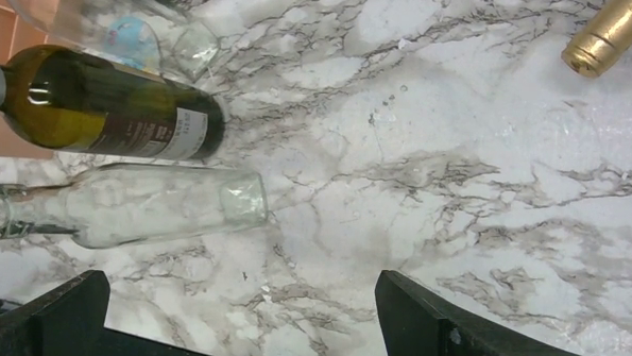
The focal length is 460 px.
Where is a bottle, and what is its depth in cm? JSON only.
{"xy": [80, 104], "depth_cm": 31.2}
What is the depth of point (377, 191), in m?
0.40
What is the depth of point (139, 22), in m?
0.40
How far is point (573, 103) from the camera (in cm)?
33.1
